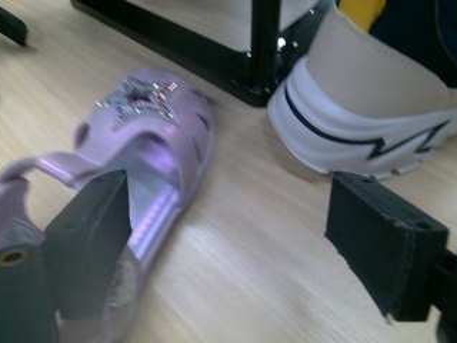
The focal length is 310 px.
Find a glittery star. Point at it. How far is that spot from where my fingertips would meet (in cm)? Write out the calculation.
Where the fingertips would meet: pixel (225, 189), depth ≈ 11.2 cm
Glittery star: pixel (139, 99), depth ≈ 16.2 cm
Forward = object depth - fingertip depth = 16.2 - 11.2 = 5.0 cm
Right of the fingertips ≈ -4.1 cm
Down from the fingertips ≈ -4.4 cm
Straight-line distance = sqrt(forward^2 + right^2 + down^2) = sqrt(5.0^2 + (-4.1)^2 + (-4.4)^2) = 7.8 cm
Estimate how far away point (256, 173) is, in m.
0.181
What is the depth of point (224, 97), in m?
0.221
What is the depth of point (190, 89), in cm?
18.0
